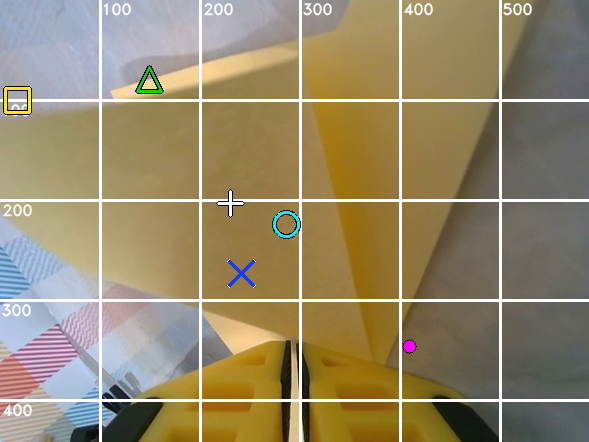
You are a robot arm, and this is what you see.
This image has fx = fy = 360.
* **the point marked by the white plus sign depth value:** 0.068 meters.
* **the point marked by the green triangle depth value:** 0.075 meters.
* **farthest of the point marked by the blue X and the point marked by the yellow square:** The point marked by the yellow square.
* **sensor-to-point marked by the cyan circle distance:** 0.067 meters.
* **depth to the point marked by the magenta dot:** 0.067 meters.
